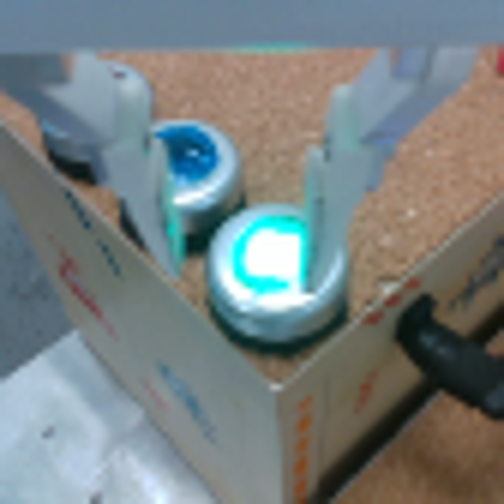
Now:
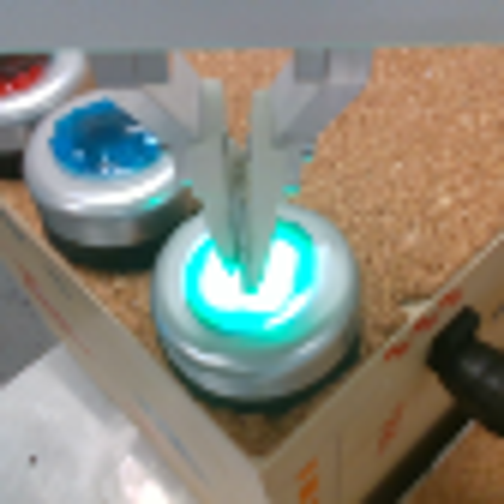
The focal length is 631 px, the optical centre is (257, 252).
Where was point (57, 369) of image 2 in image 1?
[70, 354]
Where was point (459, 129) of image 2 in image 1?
[425, 160]
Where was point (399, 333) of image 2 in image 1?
[375, 303]
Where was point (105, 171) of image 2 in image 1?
[171, 179]
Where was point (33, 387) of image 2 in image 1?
[48, 369]
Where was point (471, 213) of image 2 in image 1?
[429, 222]
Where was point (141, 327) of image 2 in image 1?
[190, 292]
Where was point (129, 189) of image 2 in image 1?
[189, 193]
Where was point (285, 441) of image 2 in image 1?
[292, 371]
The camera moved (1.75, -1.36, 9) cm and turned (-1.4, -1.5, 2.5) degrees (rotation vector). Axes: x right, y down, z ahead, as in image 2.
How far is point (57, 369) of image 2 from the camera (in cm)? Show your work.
Match in image 1: (70, 354)
Lens distortion: small
Without the rotation = (70, 354) rotated by (1.4, 1.5, -2.5) degrees = (93, 345)
Parallax in x = 93 - 57 = 36 px
Pixels from centre = 93 - 257 = -164 px
Depth = (focal length * move right - pixels from centre * move ahead) / parallax = (631 * 1.75 - (-164) * 9) / 36 = (1104.25 - (-1476)) / 36 = 2580.25 / 36 = 71.7 cm
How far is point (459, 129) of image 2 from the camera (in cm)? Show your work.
Match in image 1: (425, 160)
Lens distortion: small
Without the rotation = (425, 160) rotated by (1.4, 1.5, -2.5) degrees = (439, 136)
Parallax in x = 439 - 459 = -20 px
Pixels from centre = 439 - 257 = 182 px
Depth = (focal length * move right - pixels from centre * move ahead) / parallax = (631 * 1.75 - 182 * 9) / (-20) = (1104.25 - 1638) / (-20) = -533.75 / (-20) = 26.7 cm
